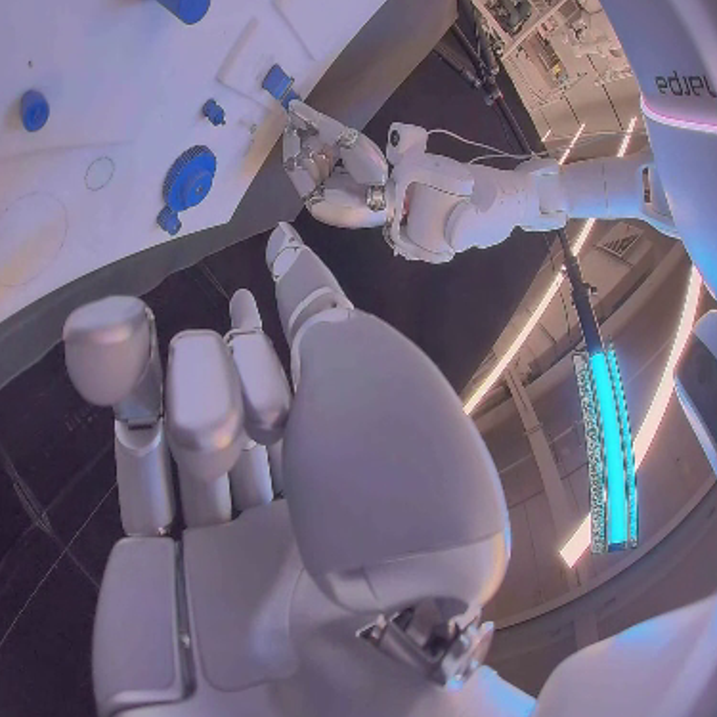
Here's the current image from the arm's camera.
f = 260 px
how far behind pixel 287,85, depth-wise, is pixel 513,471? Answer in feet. 7.6 feet
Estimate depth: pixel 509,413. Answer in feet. 8.7 feet
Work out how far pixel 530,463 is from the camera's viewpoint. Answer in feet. 7.8 feet
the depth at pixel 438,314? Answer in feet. 3.9 feet
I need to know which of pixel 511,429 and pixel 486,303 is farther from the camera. pixel 511,429
